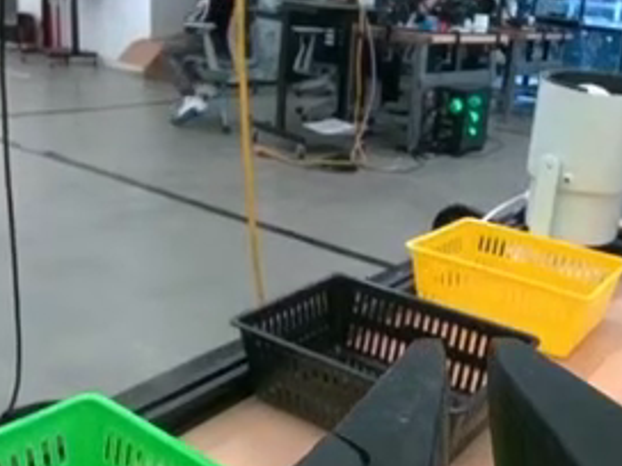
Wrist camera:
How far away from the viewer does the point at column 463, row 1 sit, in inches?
about 171.3 in

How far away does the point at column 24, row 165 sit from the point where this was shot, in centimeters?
about 396.6 cm

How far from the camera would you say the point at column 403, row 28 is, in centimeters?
about 402.3 cm

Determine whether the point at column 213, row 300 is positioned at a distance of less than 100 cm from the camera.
no

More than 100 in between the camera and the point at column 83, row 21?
yes

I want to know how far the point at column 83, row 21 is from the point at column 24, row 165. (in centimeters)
about 263.9 cm

